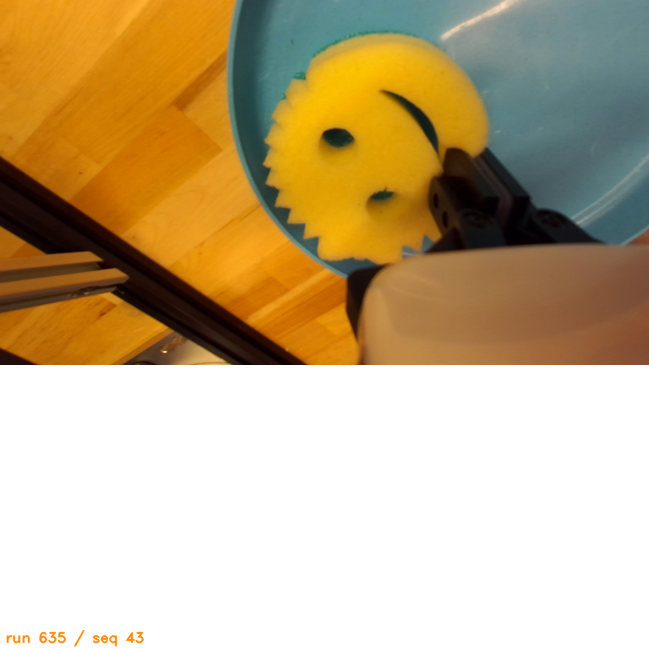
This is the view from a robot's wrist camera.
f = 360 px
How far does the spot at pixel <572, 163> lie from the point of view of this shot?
20.5 cm.

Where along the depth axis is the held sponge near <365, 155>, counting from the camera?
15.2 cm.

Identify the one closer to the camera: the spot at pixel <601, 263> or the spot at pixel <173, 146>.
The spot at pixel <601, 263>.

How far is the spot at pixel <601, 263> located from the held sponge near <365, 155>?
9.1 cm.

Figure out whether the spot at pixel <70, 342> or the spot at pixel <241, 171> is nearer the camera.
The spot at pixel <241, 171>.

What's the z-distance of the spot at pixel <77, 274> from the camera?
18.9 cm.

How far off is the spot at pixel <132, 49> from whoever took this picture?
16.7 cm.

